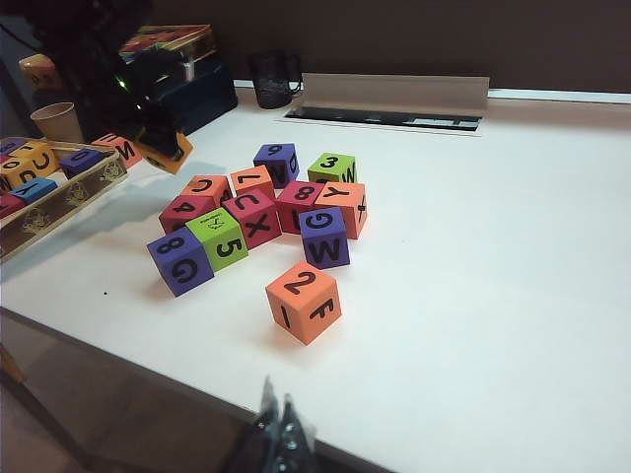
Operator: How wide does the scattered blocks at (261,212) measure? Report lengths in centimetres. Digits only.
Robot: 4.9
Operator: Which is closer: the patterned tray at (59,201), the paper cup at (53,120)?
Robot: patterned tray
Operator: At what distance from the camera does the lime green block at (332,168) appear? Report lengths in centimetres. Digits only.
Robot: 60.5
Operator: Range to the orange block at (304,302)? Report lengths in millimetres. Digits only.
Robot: 415
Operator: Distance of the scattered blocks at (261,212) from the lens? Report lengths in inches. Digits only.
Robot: 21.8
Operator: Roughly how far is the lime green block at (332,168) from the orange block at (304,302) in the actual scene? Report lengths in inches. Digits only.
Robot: 9.7
